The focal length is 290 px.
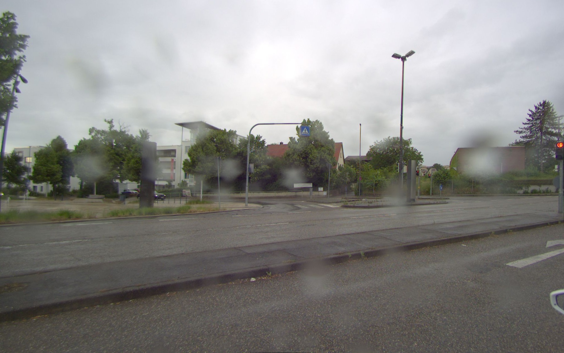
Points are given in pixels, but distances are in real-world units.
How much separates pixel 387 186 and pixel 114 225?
1530 inches

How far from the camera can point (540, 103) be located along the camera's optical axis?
64.1 meters

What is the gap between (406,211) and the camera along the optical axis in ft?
45.3

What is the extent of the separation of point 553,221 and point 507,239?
537cm

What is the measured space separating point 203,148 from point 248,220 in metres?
18.8

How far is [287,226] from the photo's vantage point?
29.5ft

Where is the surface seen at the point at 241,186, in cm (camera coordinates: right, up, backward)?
(-736, -136, -4926)

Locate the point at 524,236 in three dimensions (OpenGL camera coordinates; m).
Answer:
(6.42, -1.47, -7.74)

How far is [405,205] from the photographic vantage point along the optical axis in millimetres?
16901

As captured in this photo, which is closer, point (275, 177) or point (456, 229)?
point (456, 229)

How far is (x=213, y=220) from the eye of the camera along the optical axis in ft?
34.2

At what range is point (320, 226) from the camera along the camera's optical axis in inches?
365

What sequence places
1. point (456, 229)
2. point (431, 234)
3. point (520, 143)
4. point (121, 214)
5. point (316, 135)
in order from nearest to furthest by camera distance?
point (431, 234), point (456, 229), point (121, 214), point (316, 135), point (520, 143)

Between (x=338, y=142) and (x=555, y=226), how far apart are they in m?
56.7

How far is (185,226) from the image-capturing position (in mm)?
8928

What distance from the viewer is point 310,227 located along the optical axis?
29.0 feet

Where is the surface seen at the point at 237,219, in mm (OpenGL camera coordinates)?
(-1745, -1455, -10731)

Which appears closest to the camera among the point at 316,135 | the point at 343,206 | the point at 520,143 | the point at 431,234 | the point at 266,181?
the point at 431,234

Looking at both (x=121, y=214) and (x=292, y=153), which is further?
(x=292, y=153)

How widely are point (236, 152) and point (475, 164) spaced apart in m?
35.0

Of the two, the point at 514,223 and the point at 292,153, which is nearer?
the point at 514,223

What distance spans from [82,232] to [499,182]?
45.2m

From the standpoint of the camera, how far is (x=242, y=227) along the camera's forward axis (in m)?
8.94
